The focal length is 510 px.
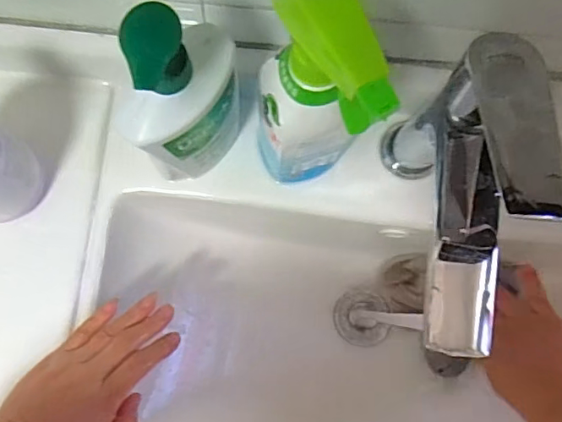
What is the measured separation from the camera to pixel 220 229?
0.551 m

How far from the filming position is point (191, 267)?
0.535m

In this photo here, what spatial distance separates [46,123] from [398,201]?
12.61 inches

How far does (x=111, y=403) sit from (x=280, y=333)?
21.5 cm

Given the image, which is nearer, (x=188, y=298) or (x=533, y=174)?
(x=533, y=174)

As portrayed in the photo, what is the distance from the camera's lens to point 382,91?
0.234 meters

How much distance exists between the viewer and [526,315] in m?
0.489

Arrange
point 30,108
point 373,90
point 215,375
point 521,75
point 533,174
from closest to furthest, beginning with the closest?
point 373,90 < point 533,174 < point 521,75 < point 30,108 < point 215,375

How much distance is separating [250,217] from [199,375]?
0.569 ft

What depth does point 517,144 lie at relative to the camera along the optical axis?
0.267m

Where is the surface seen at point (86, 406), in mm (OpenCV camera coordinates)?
(-150, 151, 383)

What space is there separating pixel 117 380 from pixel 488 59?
0.343m

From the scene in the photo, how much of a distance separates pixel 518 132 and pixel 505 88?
28 mm

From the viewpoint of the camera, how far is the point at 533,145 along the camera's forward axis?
0.268 m

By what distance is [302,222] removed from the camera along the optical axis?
1.900 feet

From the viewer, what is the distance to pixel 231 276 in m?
0.556

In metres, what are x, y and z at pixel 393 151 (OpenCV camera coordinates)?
(0.096, -0.051, 0.453)

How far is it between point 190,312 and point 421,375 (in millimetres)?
248

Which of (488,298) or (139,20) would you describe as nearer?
(139,20)

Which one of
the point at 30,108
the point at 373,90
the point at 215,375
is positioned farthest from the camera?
the point at 215,375

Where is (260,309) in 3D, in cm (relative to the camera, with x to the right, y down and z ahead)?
(-2.3, 10.7, 56.1)

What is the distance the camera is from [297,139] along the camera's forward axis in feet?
1.122
